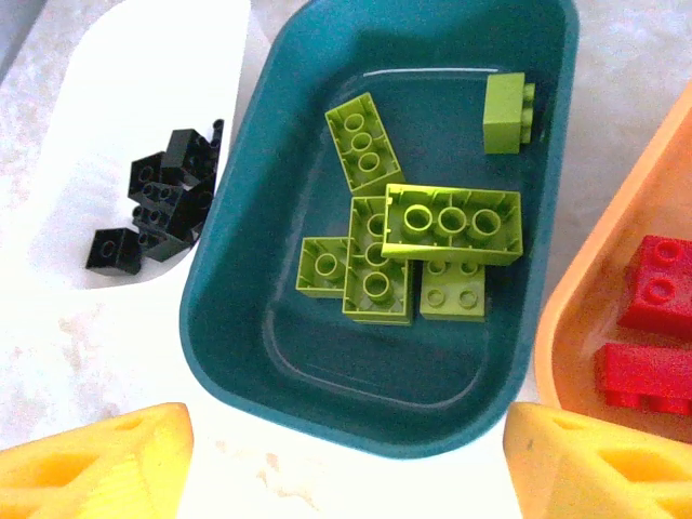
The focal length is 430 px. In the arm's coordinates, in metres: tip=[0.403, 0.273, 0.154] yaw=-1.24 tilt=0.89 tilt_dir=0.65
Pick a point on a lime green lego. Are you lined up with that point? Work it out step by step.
Lime green lego: pixel (371, 167)
Where the gripper would land if lowered vertically: (429, 427)
Error right in the image ≈ -0.029 m
Error up in the image ≈ 0.150 m
Image right, in the arm's axes = (cos(yaw), sin(yaw)) = (cos(-1.24), sin(-1.24)) = (0.325, -0.946)
Image up, in the arm's axes = (-sin(yaw), cos(yaw)) = (0.946, 0.325)
Move = error right × image right + error up × image up = -0.029 × (0.325, -0.946) + 0.150 × (0.946, 0.325) = (0.132, 0.076) m
Target = tip + move = (0.403, 0.273) + (0.132, 0.076) = (0.535, 0.349) m
Distance to move = √(0.132² + 0.076²) = 0.152 m
Lined up (within 0.02 m)? 0.152 ≥ 0.02, so no
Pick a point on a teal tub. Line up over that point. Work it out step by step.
Teal tub: pixel (393, 391)
Where the gripper would land if lowered vertically: (429, 427)
Error right in the image ≈ -0.026 m
Error up in the image ≈ 0.019 m
Image right, in the arm's axes = (cos(yaw), sin(yaw)) = (cos(-1.24), sin(-1.24)) = (0.325, -0.946)
Image up, in the arm's axes = (-sin(yaw), cos(yaw)) = (0.946, 0.325)
Move = error right × image right + error up × image up = -0.026 × (0.325, -0.946) + 0.019 × (0.946, 0.325) = (0.010, 0.031) m
Target = tip + move = (0.403, 0.273) + (0.010, 0.031) = (0.413, 0.304) m
Distance to move = √(0.010² + 0.031²) = 0.033 m
Already lined up (within 0.02 m)? 0.033 ≥ 0.02, so no
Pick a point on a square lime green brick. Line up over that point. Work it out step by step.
Square lime green brick: pixel (452, 287)
Where the gripper would land if lowered vertically: (429, 427)
Error right in the image ≈ 0.012 m
Error up in the image ≈ 0.067 m
Image right, in the arm's axes = (cos(yaw), sin(yaw)) = (cos(-1.24), sin(-1.24)) = (0.325, -0.946)
Image up, in the arm's axes = (-sin(yaw), cos(yaw)) = (0.946, 0.325)
Move = error right × image right + error up × image up = 0.012 × (0.325, -0.946) + 0.067 × (0.946, 0.325) = (0.067, 0.010) m
Target = tip + move = (0.403, 0.273) + (0.067, 0.010) = (0.470, 0.283) m
Distance to move = √(0.067² + 0.010²) = 0.068 m
Already lined up (within 0.02 m)? 0.068 ≥ 0.02, so no
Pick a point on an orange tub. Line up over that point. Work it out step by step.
Orange tub: pixel (652, 204)
Where the gripper would land if lowered vertically: (429, 427)
Error right in the image ≈ 0.111 m
Error up in the image ≈ 0.101 m
Image right, in the arm's axes = (cos(yaw), sin(yaw)) = (cos(-1.24), sin(-1.24)) = (0.325, -0.946)
Image up, in the arm's axes = (-sin(yaw), cos(yaw)) = (0.946, 0.325)
Move = error right × image right + error up × image up = 0.111 × (0.325, -0.946) + 0.101 × (0.946, 0.325) = (0.132, -0.072) m
Target = tip + move = (0.403, 0.273) + (0.132, -0.072) = (0.535, 0.201) m
Distance to move = √(0.132² + (-0.072)²) = 0.150 m
Already lined up (within 0.02 m)? 0.150 ≥ 0.02, so no
